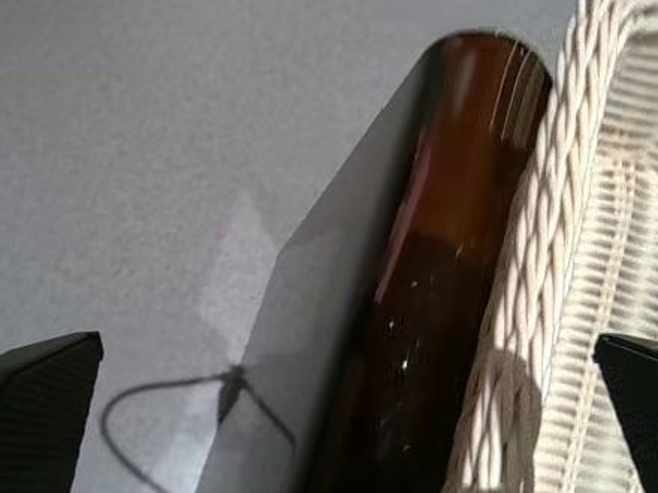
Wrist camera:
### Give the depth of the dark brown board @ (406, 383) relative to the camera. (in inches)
7.3

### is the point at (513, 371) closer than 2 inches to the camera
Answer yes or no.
no

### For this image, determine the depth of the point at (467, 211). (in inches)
8.2

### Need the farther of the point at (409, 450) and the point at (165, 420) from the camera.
point at (165, 420)

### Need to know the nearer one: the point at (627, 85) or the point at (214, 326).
point at (627, 85)

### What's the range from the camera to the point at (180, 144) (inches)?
24.1

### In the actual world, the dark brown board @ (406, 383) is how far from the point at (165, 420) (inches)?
15.7

